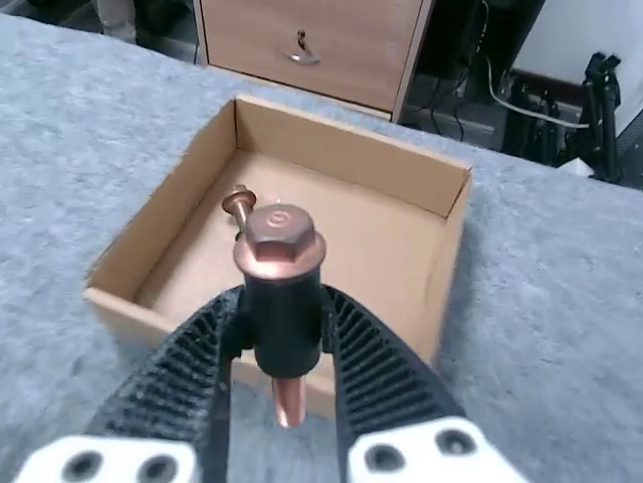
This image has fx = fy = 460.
Taking 0.6 m as the threshold, is the surface at (626, 307) beyond it from the camera? Format: JSON
Answer: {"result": false}
What depth would a depth sensor at the camera report for the surface at (137, 89)? Report lengths in m. Format: JSON
Answer: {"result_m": 0.333}
Please report the distance between the lens and the surface at (325, 306). Report lengths in m. Format: JSON
Answer: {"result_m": 0.122}
Depth comparison between the surface at (191, 94) and the surface at (395, 311): which is farther? Format: JSON
Answer: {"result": "surface at (191, 94)"}
